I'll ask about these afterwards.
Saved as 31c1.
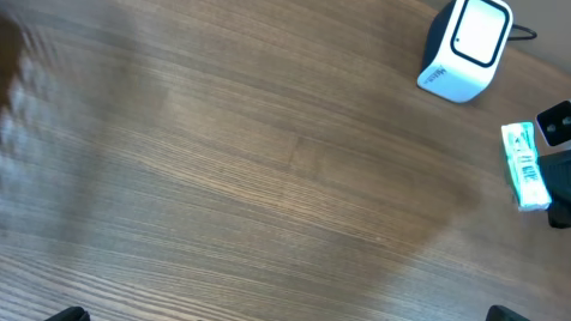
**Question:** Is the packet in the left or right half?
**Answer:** right

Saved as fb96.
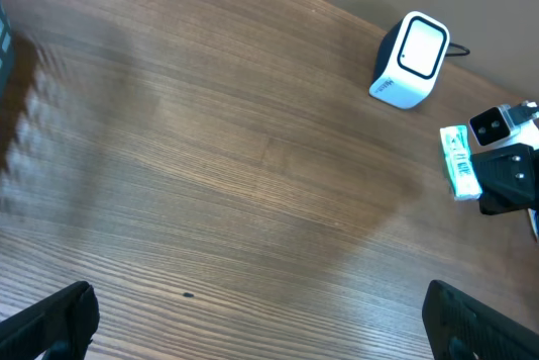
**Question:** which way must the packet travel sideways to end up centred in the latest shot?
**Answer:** left

